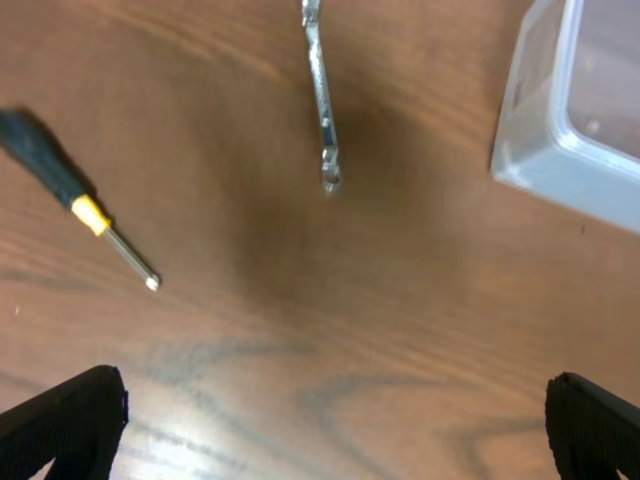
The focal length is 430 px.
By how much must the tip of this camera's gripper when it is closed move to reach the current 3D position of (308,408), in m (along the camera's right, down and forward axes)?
(-0.010, 0.079, 0.194)

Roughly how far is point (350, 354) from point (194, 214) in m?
0.144

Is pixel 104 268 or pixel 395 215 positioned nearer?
pixel 104 268

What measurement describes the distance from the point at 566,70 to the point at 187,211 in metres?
0.254

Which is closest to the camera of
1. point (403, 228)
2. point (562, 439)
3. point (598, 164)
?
point (562, 439)

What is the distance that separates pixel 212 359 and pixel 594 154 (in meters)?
0.265

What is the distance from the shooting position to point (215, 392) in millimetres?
282

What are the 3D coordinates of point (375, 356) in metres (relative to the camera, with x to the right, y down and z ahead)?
(0.039, 0.081, 0.301)

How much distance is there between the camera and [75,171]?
293 mm

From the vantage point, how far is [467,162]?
1.110ft

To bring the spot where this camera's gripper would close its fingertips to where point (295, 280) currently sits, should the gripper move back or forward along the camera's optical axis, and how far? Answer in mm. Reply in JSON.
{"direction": "forward", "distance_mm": 207}

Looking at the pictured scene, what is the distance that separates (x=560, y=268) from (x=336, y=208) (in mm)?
186

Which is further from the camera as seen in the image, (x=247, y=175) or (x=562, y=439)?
(x=247, y=175)

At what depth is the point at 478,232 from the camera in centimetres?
32.9

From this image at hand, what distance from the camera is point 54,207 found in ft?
0.941

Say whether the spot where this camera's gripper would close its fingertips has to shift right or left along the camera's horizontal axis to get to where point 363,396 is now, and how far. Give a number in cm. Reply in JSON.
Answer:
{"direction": "right", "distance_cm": 2.7}

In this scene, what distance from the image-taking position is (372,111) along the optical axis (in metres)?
0.333

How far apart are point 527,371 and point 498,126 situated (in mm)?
195

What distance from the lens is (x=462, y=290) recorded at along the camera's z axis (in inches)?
12.57

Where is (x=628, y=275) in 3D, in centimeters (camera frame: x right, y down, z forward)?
(25.4, 2.9, 34.3)

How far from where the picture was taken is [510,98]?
1.105 ft

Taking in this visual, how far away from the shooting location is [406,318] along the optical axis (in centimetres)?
30.9

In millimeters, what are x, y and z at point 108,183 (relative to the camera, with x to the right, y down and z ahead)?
(-141, -38, 294)

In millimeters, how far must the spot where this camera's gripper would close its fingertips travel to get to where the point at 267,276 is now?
208

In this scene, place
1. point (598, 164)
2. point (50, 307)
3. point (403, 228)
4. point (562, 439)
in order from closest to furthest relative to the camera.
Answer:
1. point (562, 439)
2. point (598, 164)
3. point (50, 307)
4. point (403, 228)

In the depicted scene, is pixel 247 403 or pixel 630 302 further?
pixel 630 302

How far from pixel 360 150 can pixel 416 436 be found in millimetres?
209
